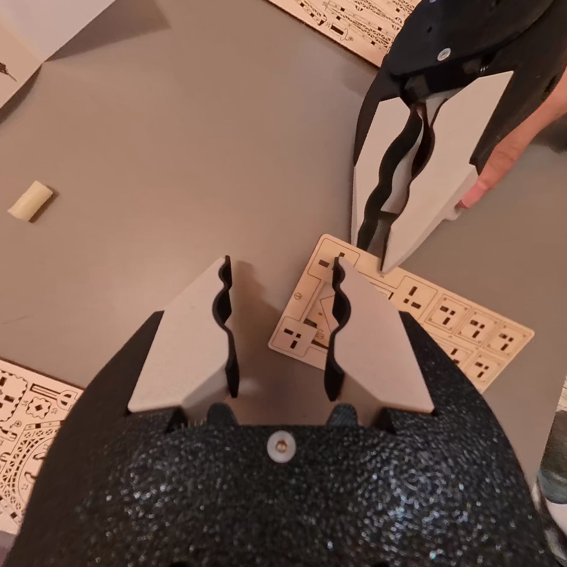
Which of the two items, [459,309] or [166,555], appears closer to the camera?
[166,555]

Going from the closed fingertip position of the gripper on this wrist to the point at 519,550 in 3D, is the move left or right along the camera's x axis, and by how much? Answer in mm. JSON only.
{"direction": "right", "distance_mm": 40}

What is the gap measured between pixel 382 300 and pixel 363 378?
4.1cm

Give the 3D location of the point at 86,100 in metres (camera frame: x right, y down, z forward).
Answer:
(-0.136, -0.126, 0.164)

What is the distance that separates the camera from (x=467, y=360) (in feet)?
0.562

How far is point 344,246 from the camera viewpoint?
149 mm

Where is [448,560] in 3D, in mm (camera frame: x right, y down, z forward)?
(26, 43, 37)

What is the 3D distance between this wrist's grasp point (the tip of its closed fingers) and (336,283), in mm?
42

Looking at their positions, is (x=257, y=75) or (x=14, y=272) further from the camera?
(x=257, y=75)

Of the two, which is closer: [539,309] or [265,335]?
[265,335]

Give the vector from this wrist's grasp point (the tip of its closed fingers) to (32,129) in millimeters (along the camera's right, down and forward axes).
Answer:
(-168, -89, 6)

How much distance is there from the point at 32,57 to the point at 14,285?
0.491ft

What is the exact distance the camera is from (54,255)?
158mm

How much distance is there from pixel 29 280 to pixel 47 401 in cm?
7.9

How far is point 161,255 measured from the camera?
0.168 m

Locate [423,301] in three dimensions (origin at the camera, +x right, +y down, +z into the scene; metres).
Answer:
(0.093, 0.012, 0.159)

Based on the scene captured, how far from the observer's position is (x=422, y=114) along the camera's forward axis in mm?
152

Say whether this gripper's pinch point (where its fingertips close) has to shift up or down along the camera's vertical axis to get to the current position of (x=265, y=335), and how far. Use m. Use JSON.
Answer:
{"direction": "down", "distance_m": 0.053}

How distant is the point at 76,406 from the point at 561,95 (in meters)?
0.240

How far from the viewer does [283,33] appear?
18.7 centimetres

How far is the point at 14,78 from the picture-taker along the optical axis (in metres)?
0.152

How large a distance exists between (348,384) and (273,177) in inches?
6.30

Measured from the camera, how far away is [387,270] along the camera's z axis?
144 mm

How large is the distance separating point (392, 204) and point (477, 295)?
4.46 inches

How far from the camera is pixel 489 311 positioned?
0.522 ft

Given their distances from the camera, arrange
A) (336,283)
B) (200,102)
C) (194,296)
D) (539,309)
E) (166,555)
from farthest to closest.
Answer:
(539,309)
(200,102)
(336,283)
(194,296)
(166,555)

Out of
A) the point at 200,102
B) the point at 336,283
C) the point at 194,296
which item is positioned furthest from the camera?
the point at 200,102
